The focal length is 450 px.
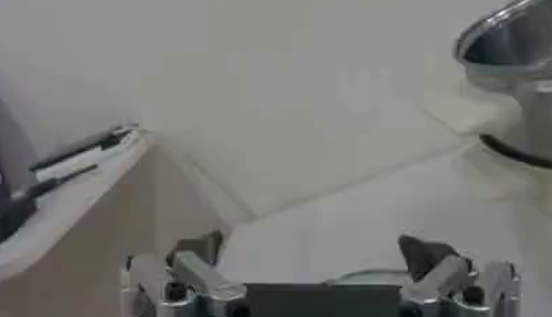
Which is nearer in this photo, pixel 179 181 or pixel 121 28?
pixel 121 28

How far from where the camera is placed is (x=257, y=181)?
77.1 cm

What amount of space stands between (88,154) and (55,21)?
224mm

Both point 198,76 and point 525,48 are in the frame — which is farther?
point 198,76

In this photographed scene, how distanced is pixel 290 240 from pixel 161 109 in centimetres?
30.0

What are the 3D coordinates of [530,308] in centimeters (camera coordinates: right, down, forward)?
(22.1, 12.9, 39.2)

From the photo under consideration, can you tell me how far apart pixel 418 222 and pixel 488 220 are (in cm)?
8.5

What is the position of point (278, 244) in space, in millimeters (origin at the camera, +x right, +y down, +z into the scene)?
(4, 127, 683)

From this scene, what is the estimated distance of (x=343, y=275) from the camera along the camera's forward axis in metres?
0.547

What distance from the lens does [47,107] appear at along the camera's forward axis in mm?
775

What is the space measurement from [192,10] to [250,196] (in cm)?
32.0

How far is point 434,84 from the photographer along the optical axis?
2.198 ft

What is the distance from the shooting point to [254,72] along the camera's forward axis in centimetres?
70.2

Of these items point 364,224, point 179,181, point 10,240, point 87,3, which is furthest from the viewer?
point 179,181

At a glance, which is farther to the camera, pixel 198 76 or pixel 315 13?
pixel 198 76

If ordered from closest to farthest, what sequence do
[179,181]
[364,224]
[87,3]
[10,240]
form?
[10,240]
[364,224]
[87,3]
[179,181]

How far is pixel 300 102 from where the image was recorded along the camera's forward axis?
0.710 metres

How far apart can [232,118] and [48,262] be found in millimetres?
483

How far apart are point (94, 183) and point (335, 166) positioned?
0.364m

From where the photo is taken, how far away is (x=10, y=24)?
28.72 inches

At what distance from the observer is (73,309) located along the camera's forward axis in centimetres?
94.0

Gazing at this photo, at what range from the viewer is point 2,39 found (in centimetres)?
74.1

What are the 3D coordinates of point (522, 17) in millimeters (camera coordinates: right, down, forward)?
(244, -140, 430)
